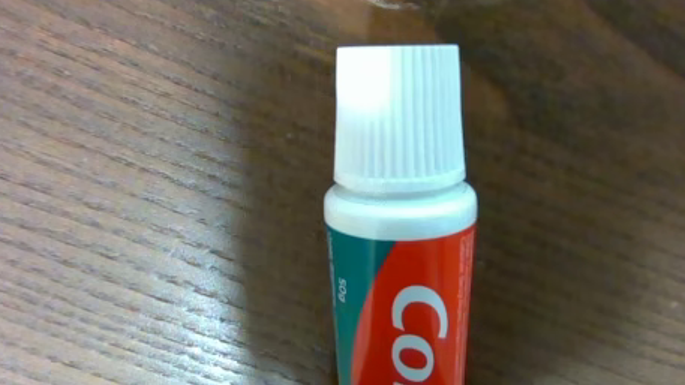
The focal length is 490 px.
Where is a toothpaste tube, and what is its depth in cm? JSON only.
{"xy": [402, 199], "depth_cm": 6.1}
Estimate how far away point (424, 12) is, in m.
0.07
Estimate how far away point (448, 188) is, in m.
0.06
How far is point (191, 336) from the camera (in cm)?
9.2
